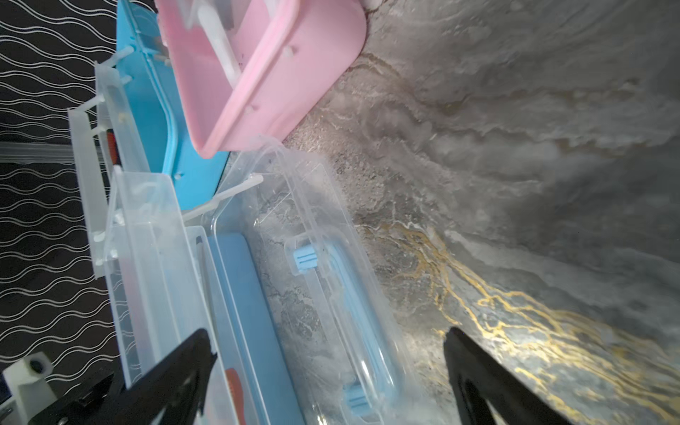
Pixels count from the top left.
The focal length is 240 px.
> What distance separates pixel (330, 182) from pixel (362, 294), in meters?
0.08 metres
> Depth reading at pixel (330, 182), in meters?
0.19 metres
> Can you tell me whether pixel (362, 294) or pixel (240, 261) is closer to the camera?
pixel (362, 294)
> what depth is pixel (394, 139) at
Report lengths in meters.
0.15 metres
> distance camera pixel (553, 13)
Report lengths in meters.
0.10 metres
